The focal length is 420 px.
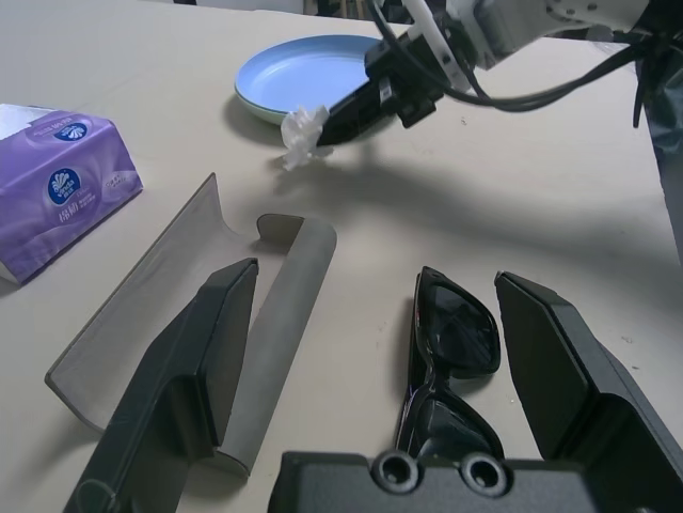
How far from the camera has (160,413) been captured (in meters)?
0.075

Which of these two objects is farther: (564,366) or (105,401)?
(105,401)

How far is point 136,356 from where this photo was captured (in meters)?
0.238

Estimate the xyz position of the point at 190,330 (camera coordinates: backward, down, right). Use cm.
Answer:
(-8.9, 1.5, -3.2)

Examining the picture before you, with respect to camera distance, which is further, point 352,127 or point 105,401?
point 352,127

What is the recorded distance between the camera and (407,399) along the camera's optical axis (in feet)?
0.712

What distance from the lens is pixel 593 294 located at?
0.903 ft

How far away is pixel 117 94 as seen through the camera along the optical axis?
0.505 metres

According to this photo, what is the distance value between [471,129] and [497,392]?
0.290 meters

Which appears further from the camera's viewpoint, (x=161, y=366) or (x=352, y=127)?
(x=352, y=127)

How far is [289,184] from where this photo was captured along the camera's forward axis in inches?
14.50

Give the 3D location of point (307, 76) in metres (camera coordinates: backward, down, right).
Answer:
(-0.502, -0.219, -0.039)

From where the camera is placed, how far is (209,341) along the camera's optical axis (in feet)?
0.286

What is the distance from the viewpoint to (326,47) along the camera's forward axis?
1.745ft

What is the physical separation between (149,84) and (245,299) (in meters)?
0.513

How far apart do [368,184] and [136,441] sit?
319 millimetres

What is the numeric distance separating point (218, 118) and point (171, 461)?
43.7 centimetres

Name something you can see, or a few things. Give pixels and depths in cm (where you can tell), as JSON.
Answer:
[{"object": "black sunglasses", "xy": [454, 364], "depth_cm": 22.6}, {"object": "grey glasses case", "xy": [284, 317]}]
